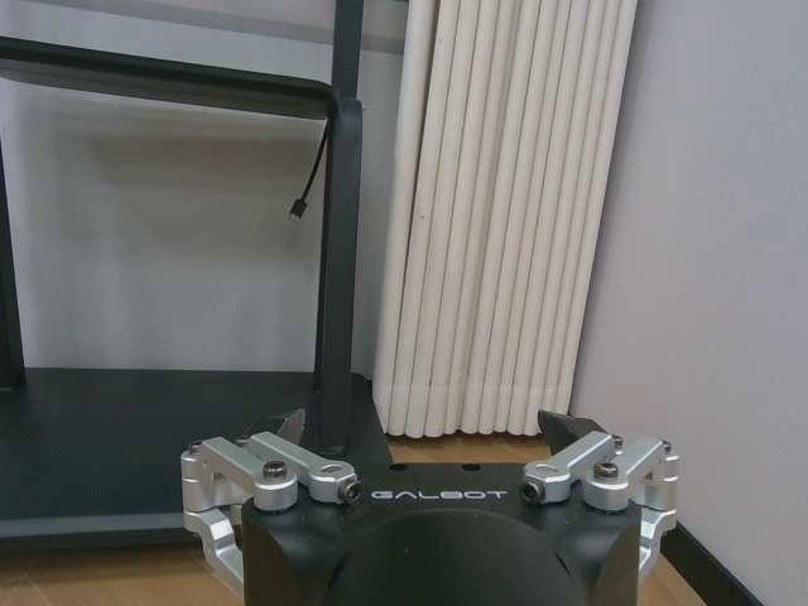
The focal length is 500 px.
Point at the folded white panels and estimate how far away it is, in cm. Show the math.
Position in the image: (505, 215)
Endpoints: (393, 206), (598, 225)
Apparent size = √((598 - 393)² + (225 - 206)²) = 206 px
Real size ≈ 36.3 cm
Depth = focal length · real size / apparent size = 500 · 36.3 / 206 = 88.1 cm
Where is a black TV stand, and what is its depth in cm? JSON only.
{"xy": [331, 227], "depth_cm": 68.0}
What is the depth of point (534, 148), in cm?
81.1
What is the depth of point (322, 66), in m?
0.858
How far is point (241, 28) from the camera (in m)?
0.823
